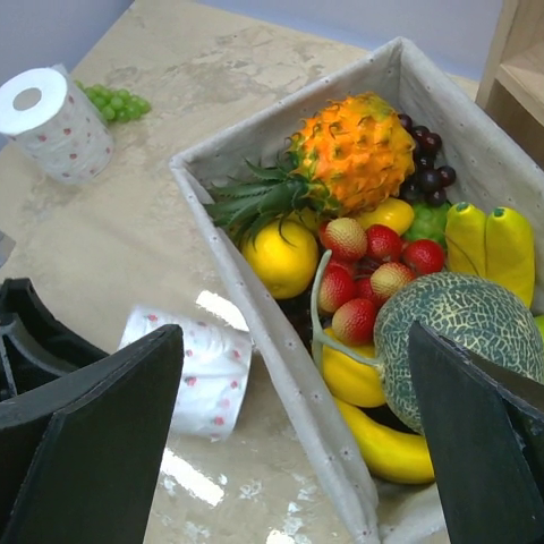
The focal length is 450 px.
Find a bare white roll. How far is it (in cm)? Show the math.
Position in the image: (60, 130)
Edge pixels: (26, 153), (84, 95)
Apparent size = sqrt((84 - 26)^2 + (153 - 95)^2) = 82 px
Real size: about 10.7 cm
Depth = focal length * real size / apparent size = 450 * 10.7 / 82 = 58.7 cm
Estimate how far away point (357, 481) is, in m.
0.302
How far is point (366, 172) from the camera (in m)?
0.366
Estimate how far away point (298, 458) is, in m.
0.457
